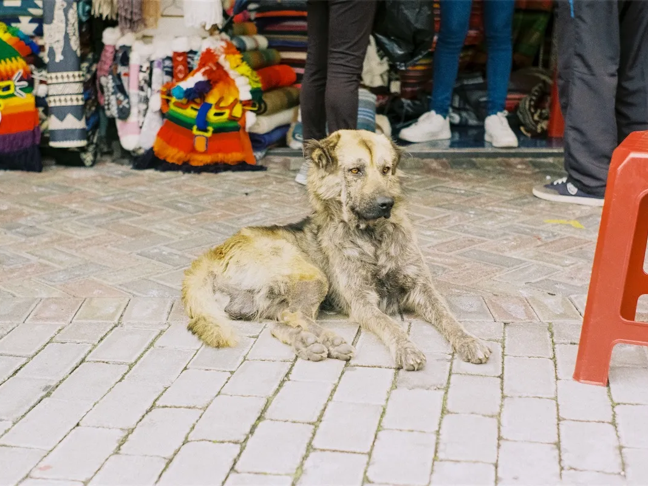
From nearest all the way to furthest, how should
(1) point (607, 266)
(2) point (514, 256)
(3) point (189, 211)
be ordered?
(1) point (607, 266) → (2) point (514, 256) → (3) point (189, 211)

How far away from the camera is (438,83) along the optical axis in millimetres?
7073

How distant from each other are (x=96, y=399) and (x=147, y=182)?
11.5 feet

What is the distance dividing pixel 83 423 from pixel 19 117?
4405 mm

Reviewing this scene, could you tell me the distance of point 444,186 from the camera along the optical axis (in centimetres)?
594

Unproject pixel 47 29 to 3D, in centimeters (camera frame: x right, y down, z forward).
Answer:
(-215, -165, 615)

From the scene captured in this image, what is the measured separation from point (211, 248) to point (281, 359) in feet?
5.26

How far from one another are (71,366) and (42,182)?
3.42 meters

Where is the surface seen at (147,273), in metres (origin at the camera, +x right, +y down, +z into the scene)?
(-0.91, 0.16, 4.08)

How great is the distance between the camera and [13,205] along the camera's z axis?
17.7 feet

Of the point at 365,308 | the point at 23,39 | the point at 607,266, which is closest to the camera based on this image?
the point at 607,266

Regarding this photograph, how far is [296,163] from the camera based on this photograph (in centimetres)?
653

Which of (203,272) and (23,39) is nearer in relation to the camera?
(203,272)

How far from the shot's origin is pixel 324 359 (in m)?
3.05

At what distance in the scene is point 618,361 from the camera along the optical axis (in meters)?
3.03

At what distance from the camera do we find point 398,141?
711 cm

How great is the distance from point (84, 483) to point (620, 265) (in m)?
1.84

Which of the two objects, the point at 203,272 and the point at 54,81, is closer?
the point at 203,272

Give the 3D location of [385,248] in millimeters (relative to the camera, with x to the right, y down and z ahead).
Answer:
(271, 25, 3495)

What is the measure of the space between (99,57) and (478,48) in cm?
360

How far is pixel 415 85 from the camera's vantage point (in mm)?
7646

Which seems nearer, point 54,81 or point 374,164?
point 374,164

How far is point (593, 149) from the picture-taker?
5.24 m
